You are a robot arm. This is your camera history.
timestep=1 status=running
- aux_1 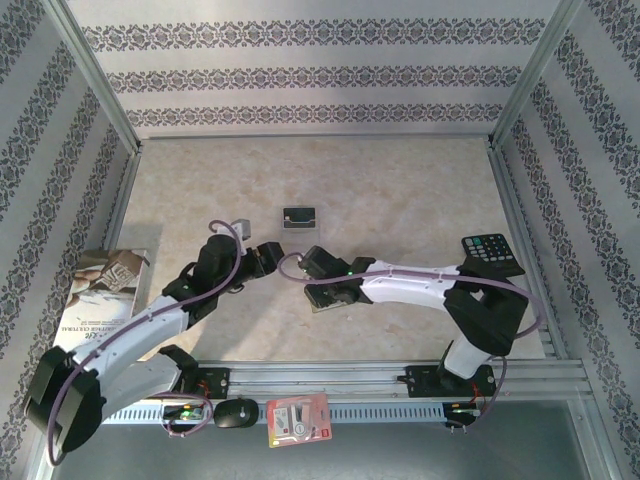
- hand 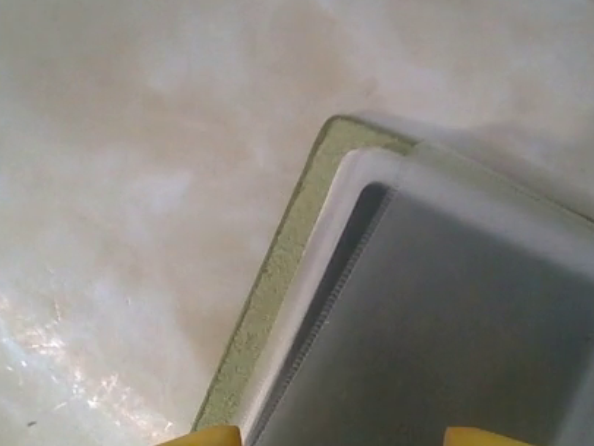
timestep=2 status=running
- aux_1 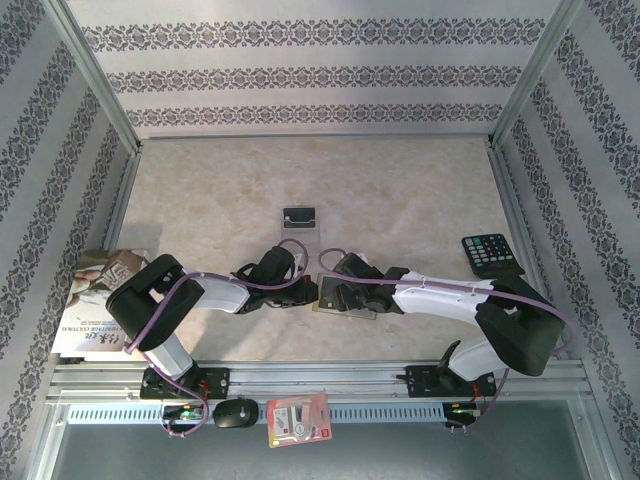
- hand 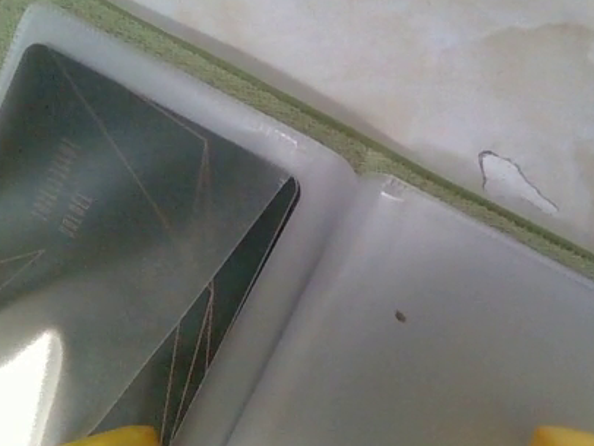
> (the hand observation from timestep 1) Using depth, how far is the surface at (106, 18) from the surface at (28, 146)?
It's about 33 mm.
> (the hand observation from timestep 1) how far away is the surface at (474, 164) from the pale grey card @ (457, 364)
43 mm
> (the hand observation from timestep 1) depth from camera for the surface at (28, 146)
132 mm, roughly.
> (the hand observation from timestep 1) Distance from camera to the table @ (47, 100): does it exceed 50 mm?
yes
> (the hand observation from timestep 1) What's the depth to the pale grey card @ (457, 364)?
Roughly 111 mm from the viewpoint.
